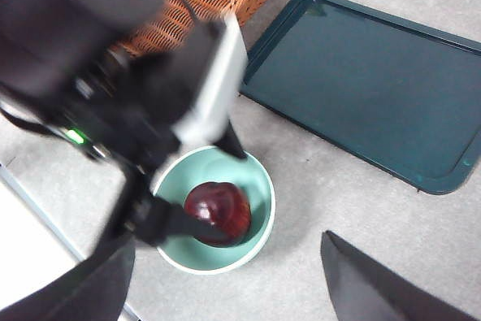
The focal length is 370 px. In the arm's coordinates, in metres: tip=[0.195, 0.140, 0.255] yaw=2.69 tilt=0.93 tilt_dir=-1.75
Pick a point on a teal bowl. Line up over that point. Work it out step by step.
Teal bowl: pixel (263, 193)
Spot straight below the gripper: (317, 317)
Gap right in the picture: about -0.035 m
Gap up in the picture: about 0.106 m
Picture right, in the arm's axes = (cos(yaw), sin(yaw)) = (cos(2.69), sin(2.69)) = (-0.900, 0.436)
Picture up, in the arm's axes = (-sin(yaw), cos(yaw)) = (-0.436, -0.900)
Move = gap right * picture right + gap up * picture up = -0.035 * (-0.900, 0.436) + 0.106 * (-0.436, -0.900) = (-0.015, -0.111) m
Target = tip + move = (0.195, 0.140) + (-0.015, -0.111) = (0.180, 0.029) m
Distance to move = sqrt((-0.015)^2 + (-0.111)^2) = 0.112 m
Already lined up (within 0.02 m)? 0.112 >= 0.02, so no
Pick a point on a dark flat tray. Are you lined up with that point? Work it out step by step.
Dark flat tray: pixel (367, 84)
Spot straight below the gripper: (317, 317)
Gap right in the picture: about 0.080 m
Gap up in the picture: about 0.223 m
Picture right, in the arm's axes = (cos(yaw), sin(yaw)) = (cos(2.69), sin(2.69)) = (-0.900, 0.436)
Picture up, in the arm's axes = (-sin(yaw), cos(yaw)) = (-0.436, -0.900)
Move = gap right * picture right + gap up * picture up = 0.080 * (-0.900, 0.436) + 0.223 * (-0.436, -0.900) = (-0.169, -0.166) m
Target = tip + move = (0.195, 0.140) + (-0.169, -0.166) = (0.026, -0.026) m
Distance to move = sqrt((-0.169)^2 + (-0.166)^2) = 0.237 m
Lined up (within 0.02 m)? 0.237 >= 0.02, so no
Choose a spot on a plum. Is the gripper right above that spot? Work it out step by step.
Plum: pixel (218, 213)
Spot straight below the gripper: (317, 317)
Gap right in the picture: about -0.067 m
Gap up in the picture: about 0.078 m
Picture right, in the arm's axes = (cos(yaw), sin(yaw)) = (cos(2.69), sin(2.69)) = (-0.900, 0.436)
Picture up, in the arm's axes = (-sin(yaw), cos(yaw)) = (-0.436, -0.900)
Move = gap right * picture right + gap up * picture up = -0.067 * (-0.900, 0.436) + 0.078 * (-0.436, -0.900) = (0.026, -0.099) m
Target = tip + move = (0.195, 0.140) + (0.026, -0.099) = (0.221, 0.041) m
Distance to move = sqrt(0.026^2 + (-0.099)^2) = 0.102 m
Lined up (within 0.02 m)? 0.102 >= 0.02, so no
